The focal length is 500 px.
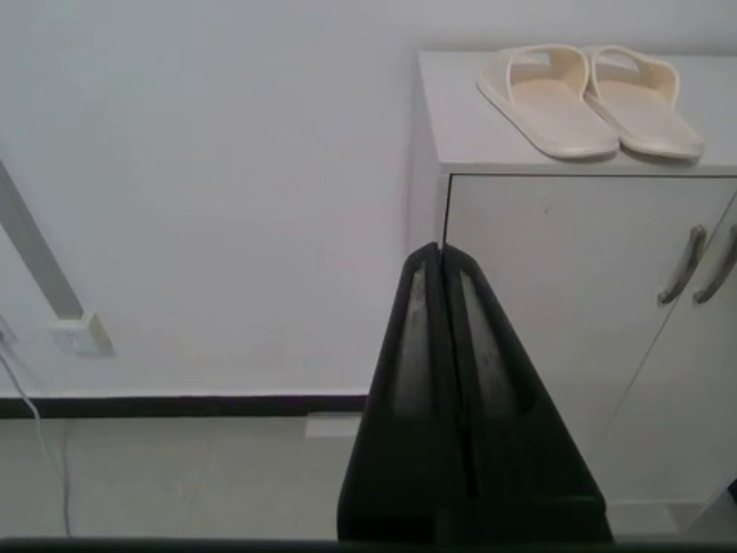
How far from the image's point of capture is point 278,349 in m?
1.032

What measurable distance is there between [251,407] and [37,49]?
0.770 meters

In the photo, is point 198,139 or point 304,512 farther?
point 304,512

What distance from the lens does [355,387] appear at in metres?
1.117

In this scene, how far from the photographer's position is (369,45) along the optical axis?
0.674 m

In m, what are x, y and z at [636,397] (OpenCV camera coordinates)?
(0.373, 0.168, 0.667)

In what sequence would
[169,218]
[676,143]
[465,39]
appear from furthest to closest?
[169,218] > [465,39] > [676,143]

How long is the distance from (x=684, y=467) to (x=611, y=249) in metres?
0.569

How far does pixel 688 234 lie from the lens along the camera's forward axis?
486 millimetres

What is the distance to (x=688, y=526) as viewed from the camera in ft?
3.319

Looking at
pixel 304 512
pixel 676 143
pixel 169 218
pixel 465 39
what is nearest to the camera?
pixel 676 143

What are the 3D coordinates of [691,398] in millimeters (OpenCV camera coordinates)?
(458, 173, 671)

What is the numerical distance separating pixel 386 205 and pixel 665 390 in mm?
497

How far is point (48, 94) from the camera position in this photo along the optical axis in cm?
70.9

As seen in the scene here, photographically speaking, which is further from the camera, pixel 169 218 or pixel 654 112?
pixel 169 218

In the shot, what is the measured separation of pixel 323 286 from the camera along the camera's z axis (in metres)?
0.924

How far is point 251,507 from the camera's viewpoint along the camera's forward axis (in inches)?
40.63

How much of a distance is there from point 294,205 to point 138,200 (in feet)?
0.799

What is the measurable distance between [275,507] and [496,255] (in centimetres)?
80.2

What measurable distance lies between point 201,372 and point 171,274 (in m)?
0.269

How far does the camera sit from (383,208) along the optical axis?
82.3 centimetres

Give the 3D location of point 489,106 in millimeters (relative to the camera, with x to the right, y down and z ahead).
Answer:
(126, -178, 517)

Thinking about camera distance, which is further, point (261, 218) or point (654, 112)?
point (261, 218)
